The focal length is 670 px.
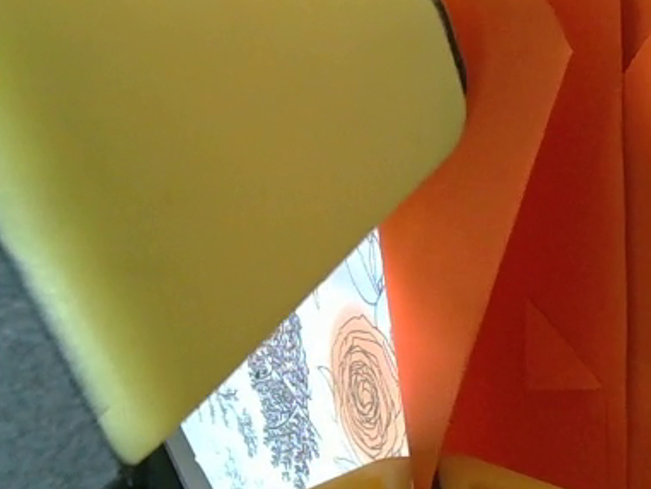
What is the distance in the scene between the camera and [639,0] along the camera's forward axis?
0.253ft

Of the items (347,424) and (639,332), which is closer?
(639,332)

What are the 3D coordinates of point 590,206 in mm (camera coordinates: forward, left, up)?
(86, -35, 5)

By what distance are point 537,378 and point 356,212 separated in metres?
0.056

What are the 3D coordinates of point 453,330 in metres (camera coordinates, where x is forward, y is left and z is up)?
(0.084, -0.016, -0.011)

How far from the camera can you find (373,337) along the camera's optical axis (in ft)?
0.507

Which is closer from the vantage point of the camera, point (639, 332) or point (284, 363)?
point (639, 332)

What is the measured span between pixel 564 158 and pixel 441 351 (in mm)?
31

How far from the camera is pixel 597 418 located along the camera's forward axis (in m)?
0.089

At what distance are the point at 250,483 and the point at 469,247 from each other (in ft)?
0.653

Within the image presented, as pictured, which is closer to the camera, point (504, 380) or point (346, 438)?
point (504, 380)

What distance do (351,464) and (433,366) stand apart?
96mm

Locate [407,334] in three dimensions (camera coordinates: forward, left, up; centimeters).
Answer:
(9.0, -1.1, -1.2)

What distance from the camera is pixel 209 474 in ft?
1.027

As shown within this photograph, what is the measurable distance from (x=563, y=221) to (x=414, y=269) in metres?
0.022

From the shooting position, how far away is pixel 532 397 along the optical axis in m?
0.096

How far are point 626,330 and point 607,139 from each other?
1.00 inches

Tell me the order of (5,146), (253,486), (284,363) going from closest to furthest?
1. (5,146)
2. (284,363)
3. (253,486)

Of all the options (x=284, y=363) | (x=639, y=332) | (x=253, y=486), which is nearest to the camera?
(x=639, y=332)

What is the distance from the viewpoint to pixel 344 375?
6.75 inches

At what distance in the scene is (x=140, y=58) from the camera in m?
0.043

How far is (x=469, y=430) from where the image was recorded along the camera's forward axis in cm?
9.8

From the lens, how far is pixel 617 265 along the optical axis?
8.4 cm
